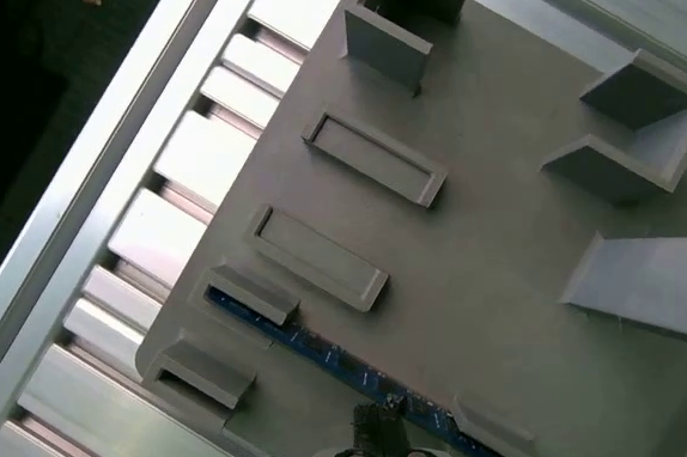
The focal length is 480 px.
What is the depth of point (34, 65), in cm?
107.6
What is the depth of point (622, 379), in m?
0.194
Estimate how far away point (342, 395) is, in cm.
19.6
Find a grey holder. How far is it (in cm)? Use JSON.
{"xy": [654, 116], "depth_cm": 17.8}
